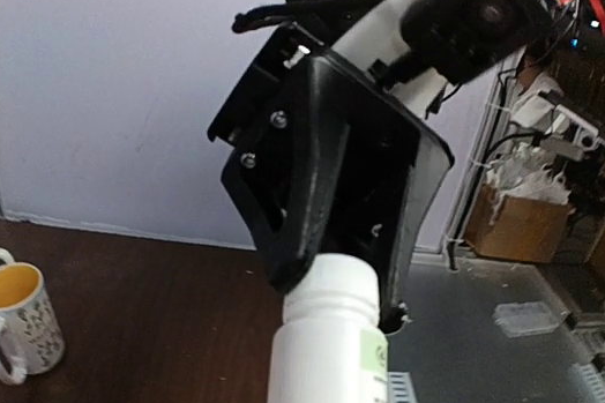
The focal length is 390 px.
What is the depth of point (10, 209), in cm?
69.9
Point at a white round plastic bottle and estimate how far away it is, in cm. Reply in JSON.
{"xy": [327, 397], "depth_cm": 7.7}
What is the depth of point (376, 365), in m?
0.088
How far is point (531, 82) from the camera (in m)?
0.579
